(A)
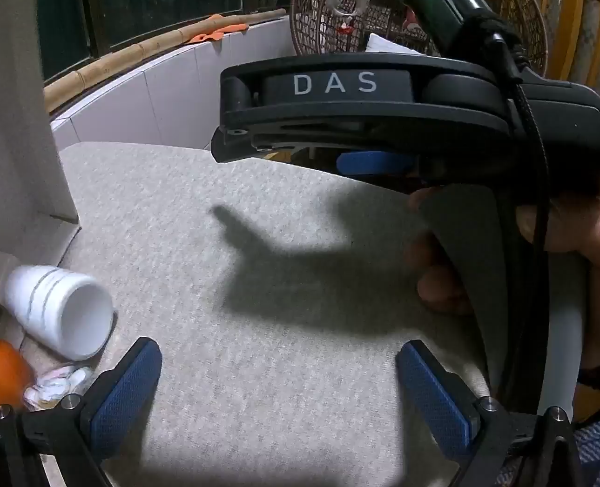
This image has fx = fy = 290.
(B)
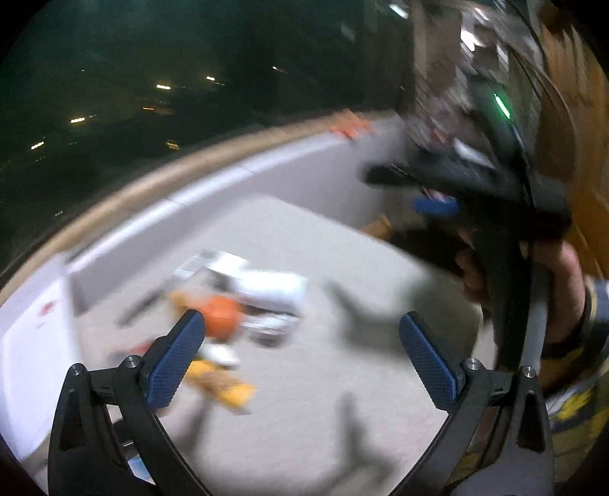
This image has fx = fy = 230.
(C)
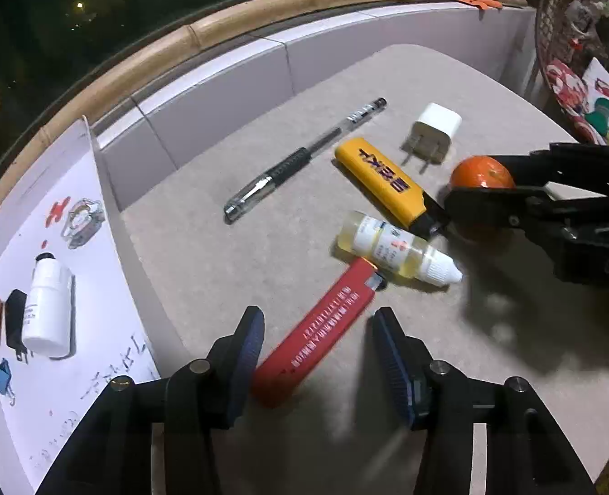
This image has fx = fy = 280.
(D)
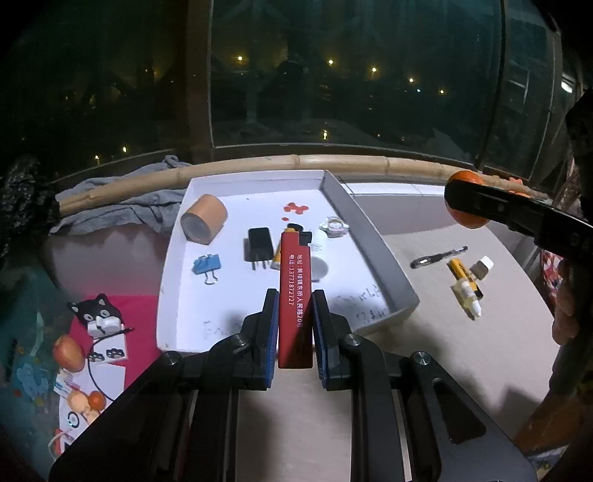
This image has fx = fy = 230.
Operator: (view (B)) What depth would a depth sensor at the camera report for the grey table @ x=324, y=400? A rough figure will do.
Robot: 162 millimeters
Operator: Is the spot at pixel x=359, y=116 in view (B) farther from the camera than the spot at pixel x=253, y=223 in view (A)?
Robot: yes
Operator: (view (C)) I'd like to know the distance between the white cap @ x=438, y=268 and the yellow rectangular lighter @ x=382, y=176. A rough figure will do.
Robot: 61 millimeters
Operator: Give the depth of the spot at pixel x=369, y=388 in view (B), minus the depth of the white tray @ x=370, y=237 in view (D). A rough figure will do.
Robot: -128 millimeters
